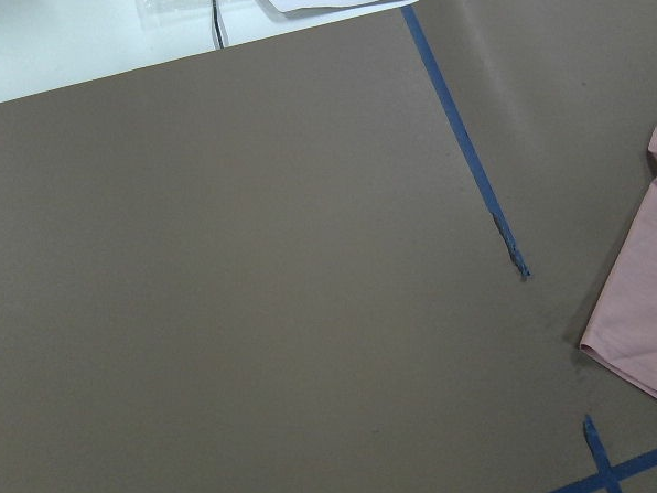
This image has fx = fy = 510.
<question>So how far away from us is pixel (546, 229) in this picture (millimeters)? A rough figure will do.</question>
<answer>Roughly 402 millimetres from the viewpoint.</answer>
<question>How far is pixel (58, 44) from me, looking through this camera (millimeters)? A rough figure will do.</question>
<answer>Depth: 510 millimetres.</answer>
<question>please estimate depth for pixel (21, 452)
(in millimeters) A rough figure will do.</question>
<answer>That's 332 millimetres.</answer>
